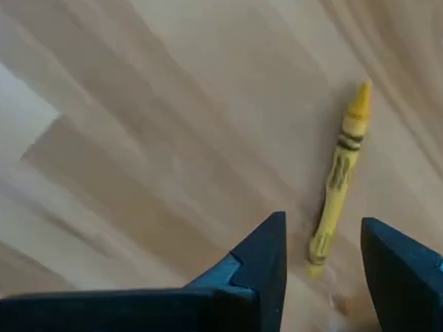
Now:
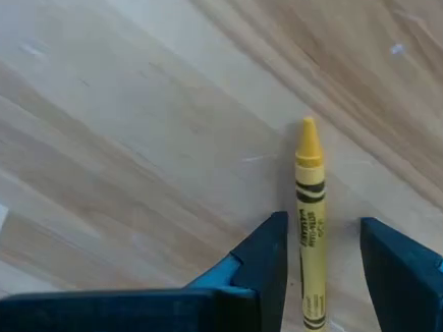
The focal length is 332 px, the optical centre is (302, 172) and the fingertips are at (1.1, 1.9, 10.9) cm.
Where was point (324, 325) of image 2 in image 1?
[323, 264]
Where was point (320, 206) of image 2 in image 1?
[354, 156]
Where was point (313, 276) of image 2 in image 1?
[330, 218]
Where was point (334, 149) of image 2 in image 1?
[377, 111]
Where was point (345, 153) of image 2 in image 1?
[384, 116]
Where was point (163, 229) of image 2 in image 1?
[206, 157]
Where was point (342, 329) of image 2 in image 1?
[333, 272]
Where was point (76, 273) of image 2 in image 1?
[104, 191]
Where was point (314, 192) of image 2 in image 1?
[352, 142]
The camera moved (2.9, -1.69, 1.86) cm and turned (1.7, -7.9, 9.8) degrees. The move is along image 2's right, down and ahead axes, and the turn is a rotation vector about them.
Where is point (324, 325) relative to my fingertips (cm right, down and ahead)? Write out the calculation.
Match in image 1: (323, 264)
Lens distortion: small
With the camera's turn undone = (323, 264) rotated by (-1.7, 7.9, -9.8) degrees = (387, 268)
Disparity in x = 387 - 324 = 63 px
Pixels from centre = 387 - 302 = 85 px
Depth = (focal length * move right - pixels from centre * move ahead) / disparity = (332 * 2.9 - 85 * 1.86) / 63 = (962.8 - 158.1) / 63 = 804.7 / 63 = 12.8 cm
Right of the camera = (x - centre x) * depth / focal length = (324 - 302) * 12.8 / 332 = 0.8 cm
Down from the camera = (y - centre y) * depth / focal length = (325 - 172) * 12.8 / 332 = 5.9 cm
From the fingertips = (right, down, depth) - fingertips = (0.8, 5.9, 12.8) - (1.1, 1.9, 10.9) = (-0.3, 4.0, 1.9) cm
Would closing now pinch that exact spot? no
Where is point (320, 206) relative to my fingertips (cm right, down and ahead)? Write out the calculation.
Match in image 1: (354, 156)
Lens distortion: small
With the camera's turn undone = (354, 156) rotated by (-1.7, 7.9, -9.8) degrees = (399, 153)
Disparity in x = 399 - 320 = 79 px
Pixels from centre = 399 - 302 = 97 px
Depth = (focal length * move right - pixels from centre * move ahead) / disparity = (332 * 2.9 - 97 * 1.86) / 79 = (962.8 - 180.42) / 79 = 782.38 / 79 = 9.9 cm
Right of the camera = (x - centre x) * depth / focal length = (320 - 302) * 9.9 / 332 = 0.5 cm
Down from the camera = (y - centre y) * depth / focal length = (206 - 172) * 9.9 / 332 = 1.0 cm
From the fingertips = (right, down, depth) - fingertips = (0.5, 1.0, 9.9) - (1.1, 1.9, 10.9) = (-0.6, -0.9, -1.0) cm
Would closing now pinch that exact spot? maybe
